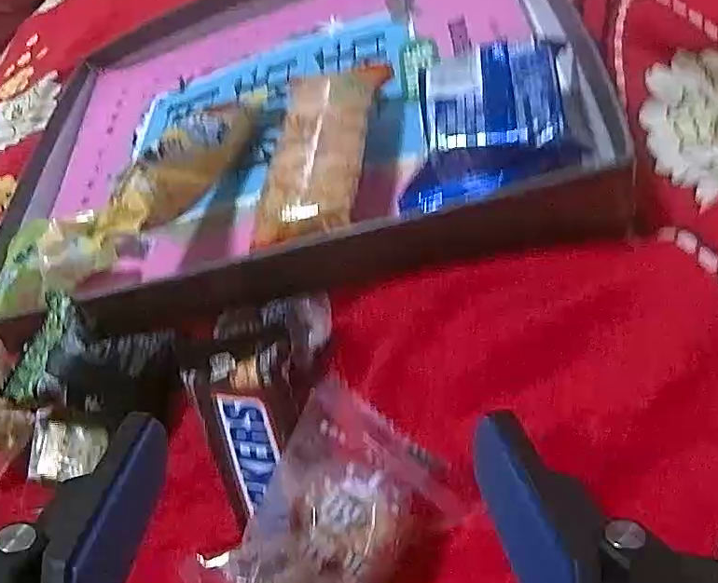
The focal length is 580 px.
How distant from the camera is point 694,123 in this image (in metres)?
0.197

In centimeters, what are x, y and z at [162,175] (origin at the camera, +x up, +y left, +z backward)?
(4.6, 7.8, -21.6)

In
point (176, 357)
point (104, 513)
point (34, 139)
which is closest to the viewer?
point (104, 513)

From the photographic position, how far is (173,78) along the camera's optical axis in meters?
0.336

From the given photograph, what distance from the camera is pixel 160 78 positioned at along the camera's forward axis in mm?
342

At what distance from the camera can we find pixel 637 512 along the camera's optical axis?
0.134 m

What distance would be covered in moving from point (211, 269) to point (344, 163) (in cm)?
6.1

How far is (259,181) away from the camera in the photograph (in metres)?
0.250

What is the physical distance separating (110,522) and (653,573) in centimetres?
8.7

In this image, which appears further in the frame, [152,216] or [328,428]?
[152,216]

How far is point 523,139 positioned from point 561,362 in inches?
2.89

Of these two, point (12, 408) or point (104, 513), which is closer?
point (104, 513)

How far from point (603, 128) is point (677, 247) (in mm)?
46

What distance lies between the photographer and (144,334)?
20.5 centimetres

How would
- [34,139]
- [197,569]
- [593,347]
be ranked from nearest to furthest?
[197,569] → [593,347] → [34,139]

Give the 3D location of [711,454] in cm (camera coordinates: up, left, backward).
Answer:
(-4.5, -9.7, -13.2)

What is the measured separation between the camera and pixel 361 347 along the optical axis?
0.188m

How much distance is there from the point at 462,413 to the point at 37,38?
59.2 cm

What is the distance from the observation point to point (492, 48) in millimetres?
200

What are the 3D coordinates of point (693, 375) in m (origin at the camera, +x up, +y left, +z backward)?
(-0.024, -0.094, -0.141)

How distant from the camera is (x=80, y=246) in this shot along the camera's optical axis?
0.239m

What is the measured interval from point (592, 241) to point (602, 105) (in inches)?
1.80

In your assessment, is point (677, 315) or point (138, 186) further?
point (138, 186)
